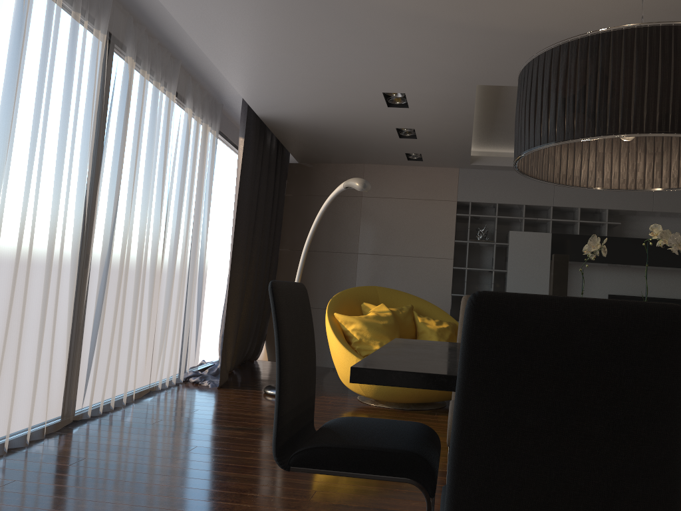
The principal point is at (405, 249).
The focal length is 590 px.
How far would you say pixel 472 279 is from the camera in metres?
7.29

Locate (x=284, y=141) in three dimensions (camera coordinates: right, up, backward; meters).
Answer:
(-1.30, 1.17, -6.33)

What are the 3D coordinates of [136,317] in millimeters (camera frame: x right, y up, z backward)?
(-1950, -493, -4242)

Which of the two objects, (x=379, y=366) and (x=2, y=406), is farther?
(x=2, y=406)

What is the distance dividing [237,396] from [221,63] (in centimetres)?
265

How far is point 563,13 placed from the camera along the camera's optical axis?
3.13 metres

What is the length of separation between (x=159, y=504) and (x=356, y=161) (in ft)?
16.7

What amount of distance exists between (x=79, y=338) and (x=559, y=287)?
3.00 metres

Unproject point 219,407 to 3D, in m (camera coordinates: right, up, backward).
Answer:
(-1.40, -1.19, -4.41)

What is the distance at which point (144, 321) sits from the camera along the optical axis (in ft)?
14.7

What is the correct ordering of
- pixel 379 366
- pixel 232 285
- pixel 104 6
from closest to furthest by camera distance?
pixel 379 366 → pixel 104 6 → pixel 232 285

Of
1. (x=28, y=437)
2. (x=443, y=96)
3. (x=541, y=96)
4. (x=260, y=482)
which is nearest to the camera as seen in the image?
(x=541, y=96)

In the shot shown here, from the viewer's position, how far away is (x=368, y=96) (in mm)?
4693

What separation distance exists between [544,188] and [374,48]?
3.73 m

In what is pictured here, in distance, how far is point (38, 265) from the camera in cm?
314

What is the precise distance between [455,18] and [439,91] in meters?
1.18

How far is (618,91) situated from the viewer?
159 centimetres

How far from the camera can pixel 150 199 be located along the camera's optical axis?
14.5 feet

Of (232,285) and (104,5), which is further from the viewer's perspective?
(232,285)

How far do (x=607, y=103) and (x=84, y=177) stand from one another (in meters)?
3.05

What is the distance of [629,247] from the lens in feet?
22.3

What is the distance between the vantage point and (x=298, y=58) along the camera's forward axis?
4008 millimetres

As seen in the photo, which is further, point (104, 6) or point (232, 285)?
point (232, 285)
